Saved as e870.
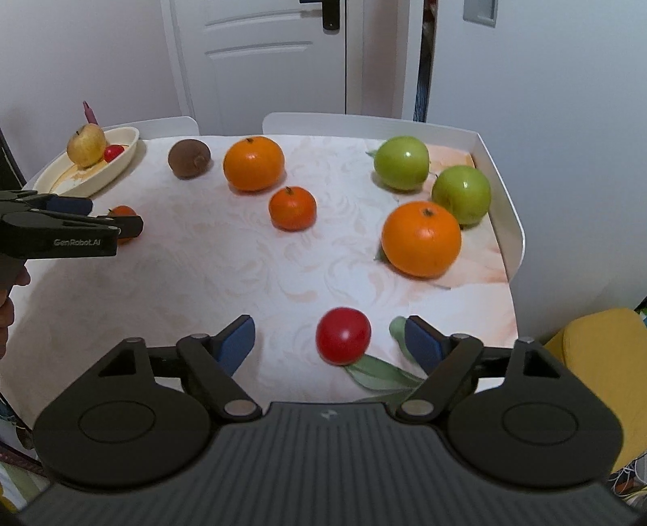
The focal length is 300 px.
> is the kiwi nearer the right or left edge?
Left
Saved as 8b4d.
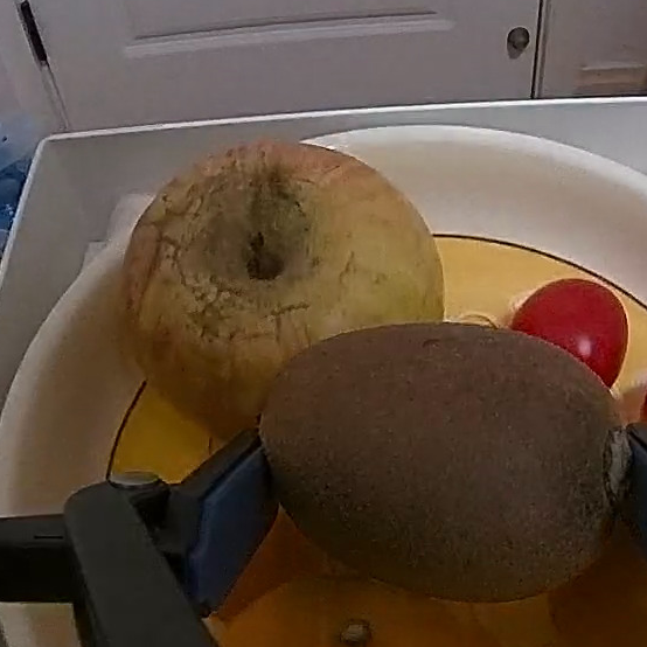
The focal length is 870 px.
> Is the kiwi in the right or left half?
Right
